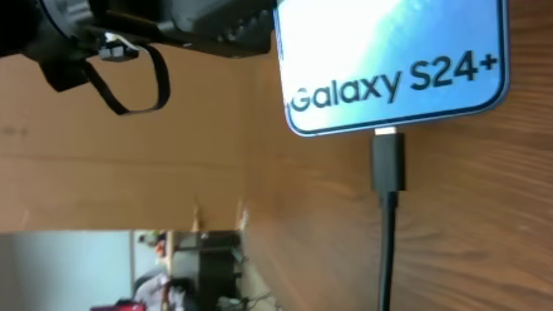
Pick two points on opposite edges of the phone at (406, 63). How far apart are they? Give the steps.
Actual size ≈ 7.7 cm
Edges: (279, 63), (508, 63)
Size in the image = 508 − 279 = 229 px
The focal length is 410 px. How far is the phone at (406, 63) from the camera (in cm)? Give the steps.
Distance from the camera = focal length × actual size ÷ size in the image = 410 × 7.7 ÷ 229 = 13.8 cm
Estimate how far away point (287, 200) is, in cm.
68.9
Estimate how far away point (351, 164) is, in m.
0.489
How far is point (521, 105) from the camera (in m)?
0.275
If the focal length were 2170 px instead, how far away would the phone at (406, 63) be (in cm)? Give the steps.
Distance from the camera = focal length × actual size ÷ size in the image = 2170 × 7.7 ÷ 229 = 73.0 cm
